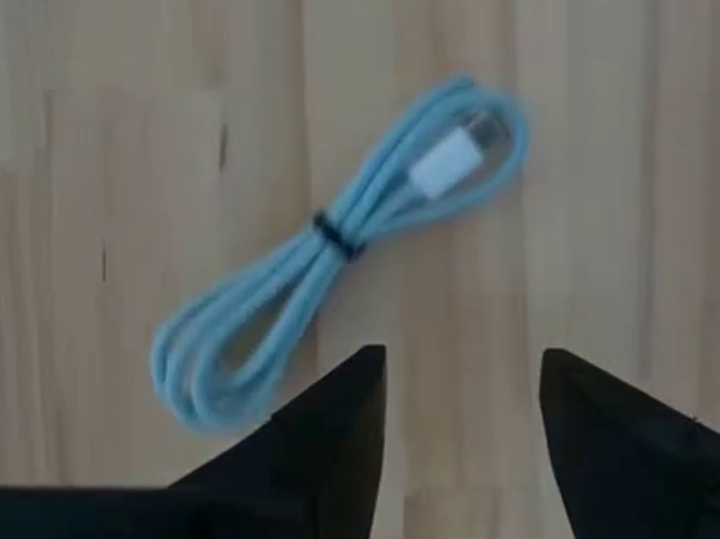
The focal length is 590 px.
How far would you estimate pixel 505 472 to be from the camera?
6.25 inches

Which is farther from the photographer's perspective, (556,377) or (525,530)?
(525,530)

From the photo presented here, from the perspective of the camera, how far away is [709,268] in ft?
0.505

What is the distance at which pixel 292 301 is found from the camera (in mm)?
147

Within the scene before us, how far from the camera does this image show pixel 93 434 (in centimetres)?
16.4

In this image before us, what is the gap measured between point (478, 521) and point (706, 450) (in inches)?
4.25

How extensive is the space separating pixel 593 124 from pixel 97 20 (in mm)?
134

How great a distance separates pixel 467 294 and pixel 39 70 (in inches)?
5.02

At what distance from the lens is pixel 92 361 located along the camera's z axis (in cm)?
16.4

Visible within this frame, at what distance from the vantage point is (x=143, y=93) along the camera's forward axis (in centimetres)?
16.2

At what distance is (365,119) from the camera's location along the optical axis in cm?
15.9

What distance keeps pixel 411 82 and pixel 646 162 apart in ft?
0.222

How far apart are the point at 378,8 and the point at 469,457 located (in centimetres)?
12.4

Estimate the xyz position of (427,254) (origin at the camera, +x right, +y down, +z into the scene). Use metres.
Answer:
(0.019, -0.004, 0.158)

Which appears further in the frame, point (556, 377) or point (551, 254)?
point (551, 254)

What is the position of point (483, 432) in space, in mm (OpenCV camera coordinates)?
(34, 45, 159)

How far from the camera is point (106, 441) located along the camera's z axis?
0.164 m

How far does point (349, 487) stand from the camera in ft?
0.235

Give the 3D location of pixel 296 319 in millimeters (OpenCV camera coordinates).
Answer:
(-15, 12, 148)

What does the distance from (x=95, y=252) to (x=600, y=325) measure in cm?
13.7

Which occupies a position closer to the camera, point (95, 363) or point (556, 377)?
point (556, 377)
